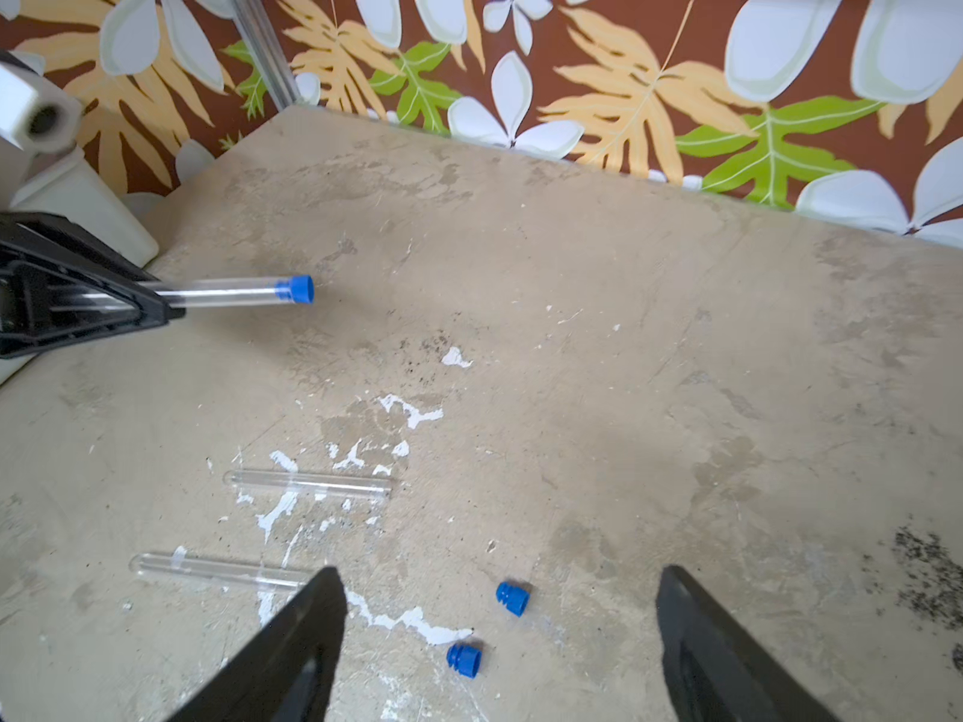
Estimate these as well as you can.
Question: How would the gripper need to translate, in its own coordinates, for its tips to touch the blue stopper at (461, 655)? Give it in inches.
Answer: 1.0 inches left, 7.4 inches down and 3.6 inches forward.

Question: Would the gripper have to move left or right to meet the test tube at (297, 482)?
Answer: Left, I think.

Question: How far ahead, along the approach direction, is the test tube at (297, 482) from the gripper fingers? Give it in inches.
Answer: 7.9 inches along the approach axis.

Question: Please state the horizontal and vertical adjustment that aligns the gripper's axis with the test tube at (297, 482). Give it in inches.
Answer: Move 6.8 inches left and 6.0 inches down.

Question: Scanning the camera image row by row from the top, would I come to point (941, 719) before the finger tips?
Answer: No.

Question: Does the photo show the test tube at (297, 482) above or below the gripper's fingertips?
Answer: In the photo, the test tube at (297, 482) is above the gripper's fingertips.

